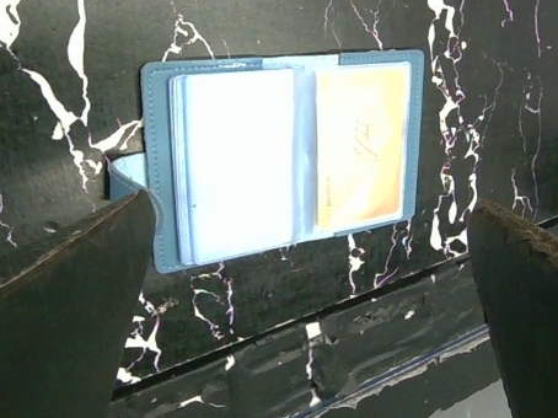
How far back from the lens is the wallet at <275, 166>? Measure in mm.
Approx. 271 millimeters
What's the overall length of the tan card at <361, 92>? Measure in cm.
Approx. 9.1 centimeters
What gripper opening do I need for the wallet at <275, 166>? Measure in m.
Approx. 0.099 meters
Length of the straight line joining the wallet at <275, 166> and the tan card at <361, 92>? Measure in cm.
Approx. 6.2 centimeters
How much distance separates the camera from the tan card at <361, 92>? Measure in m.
Approx. 0.288 meters
